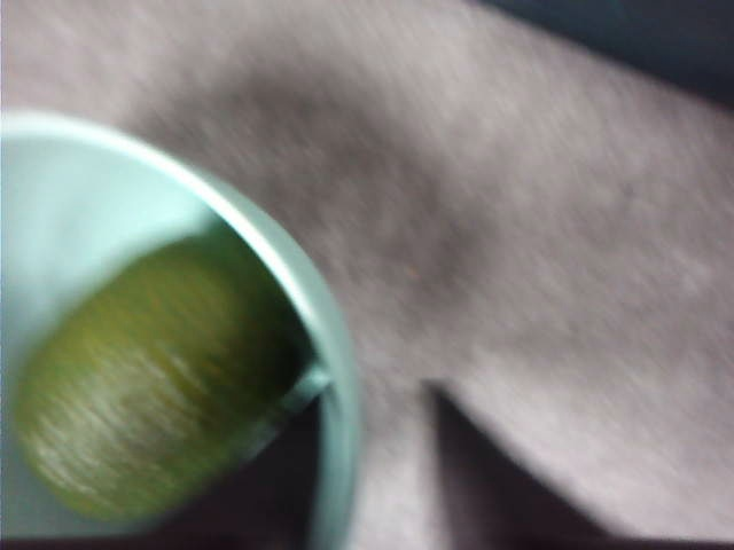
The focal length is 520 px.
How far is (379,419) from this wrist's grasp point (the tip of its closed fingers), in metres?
0.028

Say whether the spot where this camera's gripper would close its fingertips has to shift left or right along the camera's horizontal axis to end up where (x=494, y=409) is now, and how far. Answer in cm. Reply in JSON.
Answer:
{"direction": "right", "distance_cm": 3.1}

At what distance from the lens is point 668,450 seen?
0.133 metres

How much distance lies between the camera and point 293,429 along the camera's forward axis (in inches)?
3.76

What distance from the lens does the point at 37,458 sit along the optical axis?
109 mm

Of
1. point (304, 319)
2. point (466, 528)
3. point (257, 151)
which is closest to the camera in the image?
point (466, 528)

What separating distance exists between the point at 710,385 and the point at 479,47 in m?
0.100

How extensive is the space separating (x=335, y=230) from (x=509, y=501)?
86 mm

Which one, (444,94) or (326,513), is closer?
(326,513)

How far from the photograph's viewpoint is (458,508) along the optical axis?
0.255 ft

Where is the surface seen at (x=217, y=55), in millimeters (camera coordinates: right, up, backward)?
(-42, 58, -138)

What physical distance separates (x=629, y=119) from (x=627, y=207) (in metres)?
0.020

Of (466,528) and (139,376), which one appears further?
(139,376)

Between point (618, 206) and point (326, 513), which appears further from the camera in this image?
point (618, 206)

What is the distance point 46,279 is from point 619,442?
0.500 feet

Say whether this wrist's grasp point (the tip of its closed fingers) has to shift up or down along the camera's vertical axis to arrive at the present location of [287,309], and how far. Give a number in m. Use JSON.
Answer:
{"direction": "up", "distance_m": 0.021}

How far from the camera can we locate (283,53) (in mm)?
134

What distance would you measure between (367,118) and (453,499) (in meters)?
0.093

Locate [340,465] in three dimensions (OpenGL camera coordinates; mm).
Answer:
(-7, -40, -107)

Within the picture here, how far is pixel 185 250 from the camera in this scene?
0.388 ft

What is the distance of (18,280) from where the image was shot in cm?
12.8

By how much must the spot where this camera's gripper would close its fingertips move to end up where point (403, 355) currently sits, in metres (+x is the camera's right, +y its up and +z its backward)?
(0.006, 0.007, -0.020)

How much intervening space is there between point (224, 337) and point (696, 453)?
0.120 meters

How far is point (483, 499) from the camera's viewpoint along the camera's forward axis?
0.250 ft

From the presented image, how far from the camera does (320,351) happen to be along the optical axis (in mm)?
119

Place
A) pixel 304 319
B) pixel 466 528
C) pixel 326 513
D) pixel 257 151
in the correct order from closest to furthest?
pixel 466 528, pixel 326 513, pixel 304 319, pixel 257 151

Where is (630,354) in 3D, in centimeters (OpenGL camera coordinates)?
(6.4, -2.0, -13.1)
